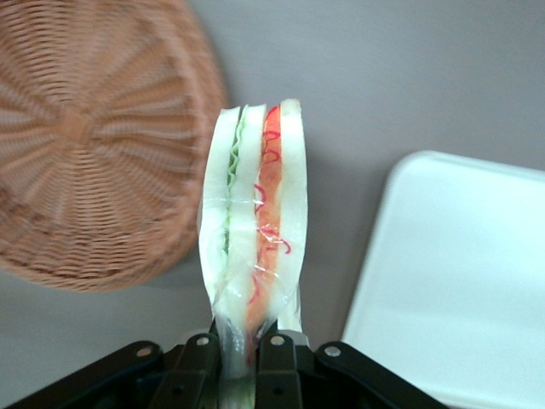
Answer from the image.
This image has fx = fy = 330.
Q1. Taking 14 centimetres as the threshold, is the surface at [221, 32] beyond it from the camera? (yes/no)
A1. yes

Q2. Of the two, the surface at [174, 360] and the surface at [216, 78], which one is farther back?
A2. surface at [216, 78]

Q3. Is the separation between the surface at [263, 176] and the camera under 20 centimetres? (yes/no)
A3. yes

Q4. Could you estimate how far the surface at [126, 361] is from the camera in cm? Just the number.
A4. 10.4

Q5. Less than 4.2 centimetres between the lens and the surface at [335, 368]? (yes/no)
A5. no

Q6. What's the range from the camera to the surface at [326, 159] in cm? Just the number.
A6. 30.5

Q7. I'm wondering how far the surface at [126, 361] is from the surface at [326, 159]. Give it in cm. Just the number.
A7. 24.2

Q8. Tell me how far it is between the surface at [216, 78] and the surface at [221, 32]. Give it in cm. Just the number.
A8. 6.9

